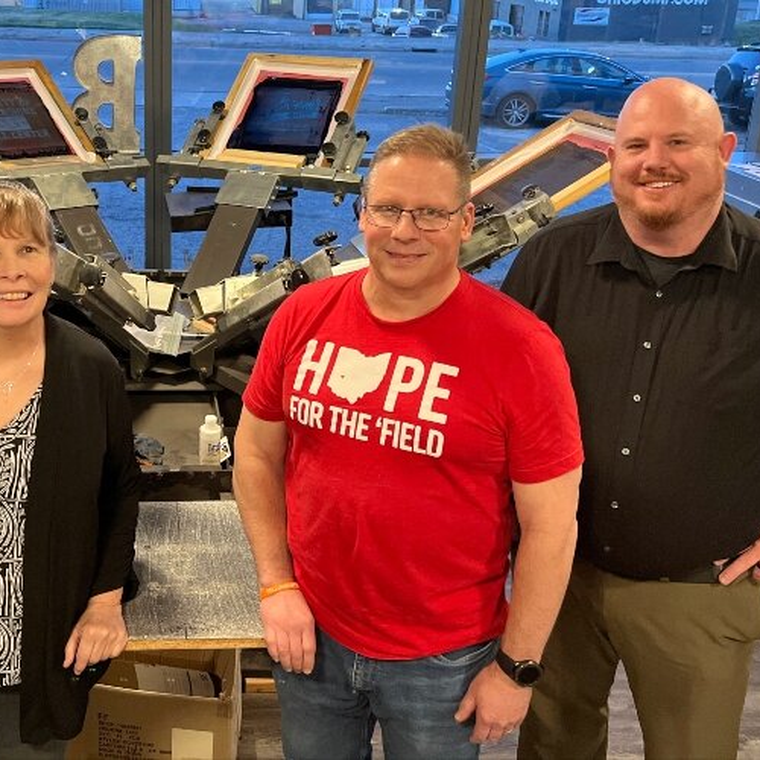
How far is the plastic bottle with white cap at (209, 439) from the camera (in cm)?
247.1
